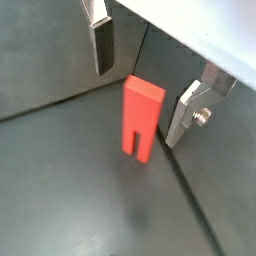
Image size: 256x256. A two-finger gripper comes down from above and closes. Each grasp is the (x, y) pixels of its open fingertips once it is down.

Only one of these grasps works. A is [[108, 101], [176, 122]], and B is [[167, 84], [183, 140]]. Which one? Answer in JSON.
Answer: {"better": "A", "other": "misses"}

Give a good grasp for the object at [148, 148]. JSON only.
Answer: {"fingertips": [[116, 94], [171, 132]]}

